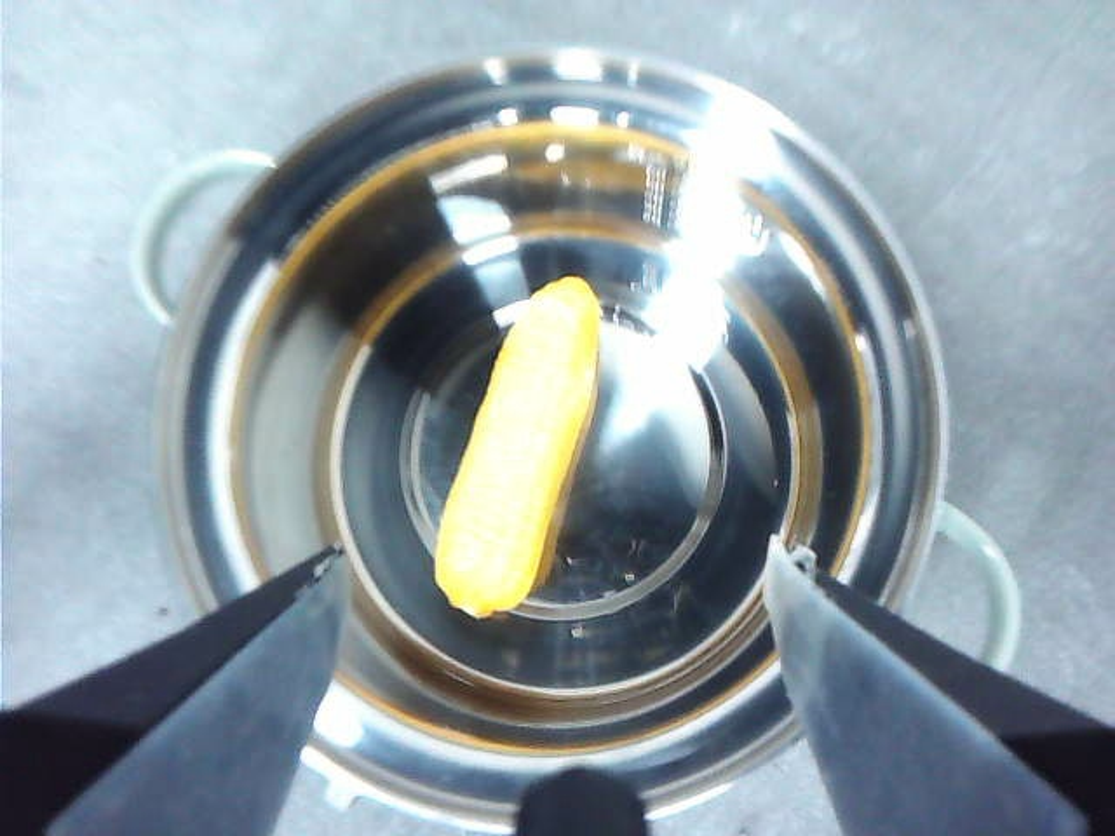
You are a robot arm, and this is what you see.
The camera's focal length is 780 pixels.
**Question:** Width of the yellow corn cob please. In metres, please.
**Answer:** ~0.037 m

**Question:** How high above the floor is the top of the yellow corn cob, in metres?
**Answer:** ~0.093 m

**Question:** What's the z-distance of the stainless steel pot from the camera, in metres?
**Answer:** ~0.297 m

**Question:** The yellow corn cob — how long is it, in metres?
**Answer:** ~0.128 m

